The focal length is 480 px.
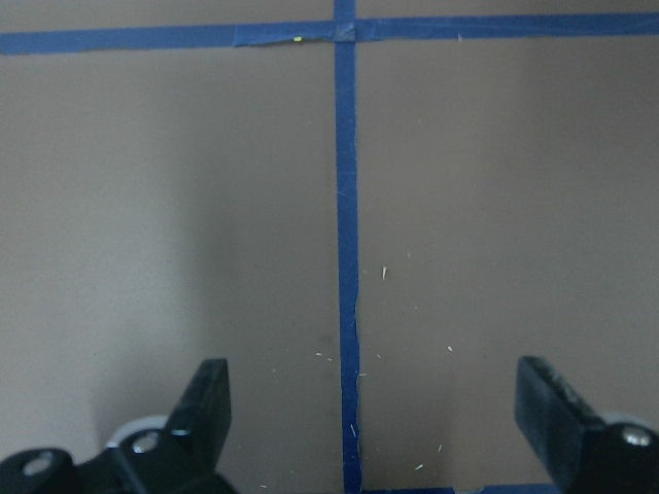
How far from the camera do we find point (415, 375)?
247mm

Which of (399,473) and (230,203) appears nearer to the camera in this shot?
(230,203)

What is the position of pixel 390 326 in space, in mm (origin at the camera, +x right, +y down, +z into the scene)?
(27, 41, 242)

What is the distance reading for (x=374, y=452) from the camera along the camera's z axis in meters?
0.25

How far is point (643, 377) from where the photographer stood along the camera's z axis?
248 mm

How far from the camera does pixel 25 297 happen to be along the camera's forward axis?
23.9 cm

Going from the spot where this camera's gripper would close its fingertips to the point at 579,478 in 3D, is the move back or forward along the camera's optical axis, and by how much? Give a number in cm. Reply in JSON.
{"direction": "back", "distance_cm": 8.0}

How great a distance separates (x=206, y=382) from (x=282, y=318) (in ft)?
0.37

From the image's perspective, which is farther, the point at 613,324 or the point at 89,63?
the point at 613,324

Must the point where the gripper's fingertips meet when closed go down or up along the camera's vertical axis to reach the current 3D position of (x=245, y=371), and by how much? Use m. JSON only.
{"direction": "down", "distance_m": 0.025}

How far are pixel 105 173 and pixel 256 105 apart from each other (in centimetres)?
7.9

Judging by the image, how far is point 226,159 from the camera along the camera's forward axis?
0.747ft

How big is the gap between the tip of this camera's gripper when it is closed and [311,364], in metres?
0.09

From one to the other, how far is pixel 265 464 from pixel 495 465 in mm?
123

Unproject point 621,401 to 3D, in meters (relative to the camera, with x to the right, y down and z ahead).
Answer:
(0.148, 0.081, 0.250)

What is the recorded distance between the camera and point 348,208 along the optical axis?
0.761 ft

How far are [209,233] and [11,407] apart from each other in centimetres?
14.1

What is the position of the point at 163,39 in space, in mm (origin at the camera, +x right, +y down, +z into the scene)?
(-79, -94, 218)

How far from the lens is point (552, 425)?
0.12 metres

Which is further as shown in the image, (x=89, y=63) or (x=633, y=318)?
(x=633, y=318)

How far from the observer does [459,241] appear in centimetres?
23.5

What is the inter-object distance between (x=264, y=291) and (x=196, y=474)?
15.9 centimetres

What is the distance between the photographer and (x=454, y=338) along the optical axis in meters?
0.24

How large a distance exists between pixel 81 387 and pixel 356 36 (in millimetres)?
221

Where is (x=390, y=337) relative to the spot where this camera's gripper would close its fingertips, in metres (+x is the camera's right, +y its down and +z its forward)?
(0.015, 0.007, 0.084)
